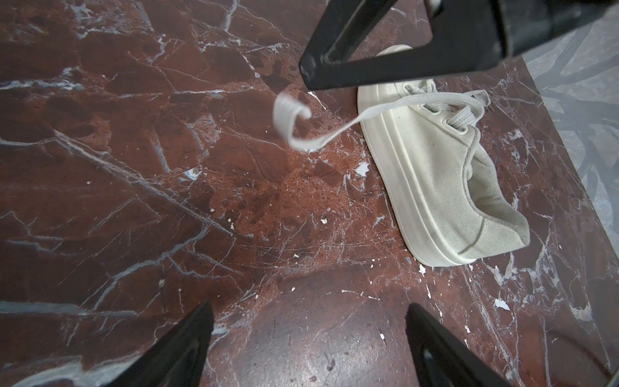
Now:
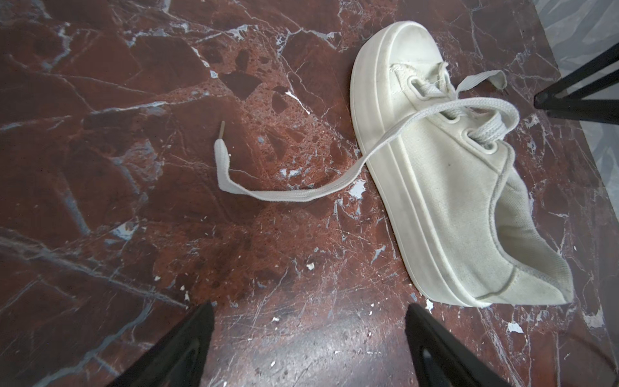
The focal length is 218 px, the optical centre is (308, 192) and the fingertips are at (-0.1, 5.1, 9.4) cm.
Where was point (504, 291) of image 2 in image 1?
[478, 241]
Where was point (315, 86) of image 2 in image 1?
[330, 90]
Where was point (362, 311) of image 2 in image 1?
[364, 263]
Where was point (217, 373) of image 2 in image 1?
[251, 287]
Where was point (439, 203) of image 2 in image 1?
[426, 174]
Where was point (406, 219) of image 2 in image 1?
[401, 191]
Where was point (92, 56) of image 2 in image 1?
[177, 56]
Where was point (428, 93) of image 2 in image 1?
[418, 94]
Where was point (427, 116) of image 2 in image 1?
[415, 109]
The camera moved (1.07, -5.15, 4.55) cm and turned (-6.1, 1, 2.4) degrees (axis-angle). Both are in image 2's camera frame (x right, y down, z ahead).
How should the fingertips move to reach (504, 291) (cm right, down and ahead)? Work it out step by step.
Same point in image 1: (478, 241)
Lens distortion: small
Without the rotation = (478, 241) rotated by (6.1, -1, -2.4) degrees = (471, 210)
Disparity in y = 210 - 291 = -81 px
Pixels from centre = 210 - 192 = 18 px
Depth = (focal length · move down - pixels from centre · move ahead) / disparity = (218 · (-5.15) - 18 · 4.55) / (-81) = (-1122.7 - 81.9) / (-81) = -1204.6 / (-81) = 14.9 cm
Right of the camera ≈ 13.5 cm
Down from the camera ≈ 6.3 cm
From the fingertips = (right, down, depth) - fingertips = (13.5, 6.3, 14.9) - (-0.1, 5.1, 9.4) = (13.6, 1.2, 5.5) cm
Would the fingertips close on that exact spot? no
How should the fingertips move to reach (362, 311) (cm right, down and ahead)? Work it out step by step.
Same point in image 1: (364, 263)
Lens distortion: small
Without the rotation = (364, 263) rotated by (6.1, -1, -2.4) degrees = (361, 236)
Disparity in y = 236 - 311 = -75 px
Pixels from centre = 236 - 192 = 44 px
Depth = (focal length · move down - pixels from centre · move ahead) / disparity = (218 · (-5.15) - 44 · 4.55) / (-75) = (-1122.7 - 200.2) / (-75) = -1322.9 / (-75) = 17.6 cm
Right of the camera ≈ 4.4 cm
Down from the camera ≈ 9.0 cm
From the fingertips = (right, down, depth) - fingertips = (4.4, 9.0, 17.6) - (-0.1, 5.1, 9.4) = (4.5, 3.9, 8.2) cm
Would the fingertips close on that exact spot? no
